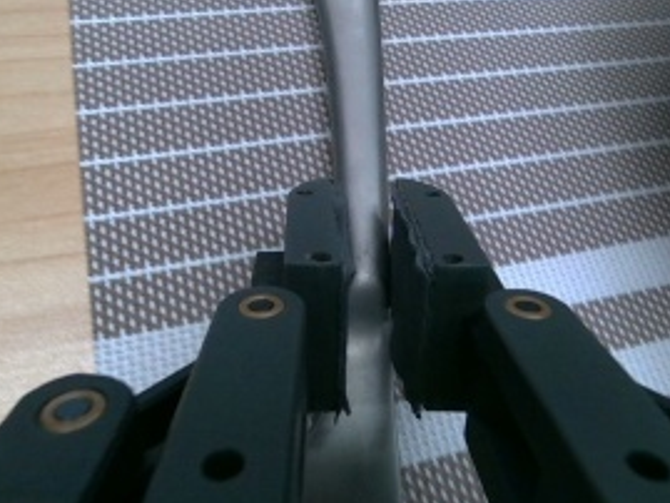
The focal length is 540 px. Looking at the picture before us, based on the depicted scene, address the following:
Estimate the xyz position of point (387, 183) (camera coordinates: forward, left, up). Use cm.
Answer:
(10.7, -1.0, 1.4)

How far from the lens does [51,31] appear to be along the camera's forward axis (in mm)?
123

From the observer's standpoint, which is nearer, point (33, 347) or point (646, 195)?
point (33, 347)

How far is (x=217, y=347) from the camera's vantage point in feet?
0.215

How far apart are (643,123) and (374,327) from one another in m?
0.098

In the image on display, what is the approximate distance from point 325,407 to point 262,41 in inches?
3.58

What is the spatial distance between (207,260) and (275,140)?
0.032 m

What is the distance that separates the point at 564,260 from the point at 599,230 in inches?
0.51

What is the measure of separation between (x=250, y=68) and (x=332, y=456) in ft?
0.290

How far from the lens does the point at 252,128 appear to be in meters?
0.122

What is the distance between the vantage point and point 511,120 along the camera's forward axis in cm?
13.4

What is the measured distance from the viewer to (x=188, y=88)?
12.3 cm

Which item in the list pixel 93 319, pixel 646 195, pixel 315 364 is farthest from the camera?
pixel 646 195

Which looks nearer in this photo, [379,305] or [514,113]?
[379,305]

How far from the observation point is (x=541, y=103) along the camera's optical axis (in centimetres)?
13.7

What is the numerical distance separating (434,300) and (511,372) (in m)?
0.016

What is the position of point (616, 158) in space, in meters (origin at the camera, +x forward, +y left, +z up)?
(0.135, -0.070, 0.023)

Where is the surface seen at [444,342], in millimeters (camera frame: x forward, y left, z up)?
(80, -16, -13)

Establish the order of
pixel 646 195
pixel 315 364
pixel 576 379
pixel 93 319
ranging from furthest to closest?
pixel 646 195, pixel 93 319, pixel 315 364, pixel 576 379

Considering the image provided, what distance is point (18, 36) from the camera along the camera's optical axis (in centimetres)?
12.1

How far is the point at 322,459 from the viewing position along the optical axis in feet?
0.287

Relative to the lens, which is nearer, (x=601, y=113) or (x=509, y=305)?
(x=509, y=305)

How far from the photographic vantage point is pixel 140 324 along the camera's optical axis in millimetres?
103
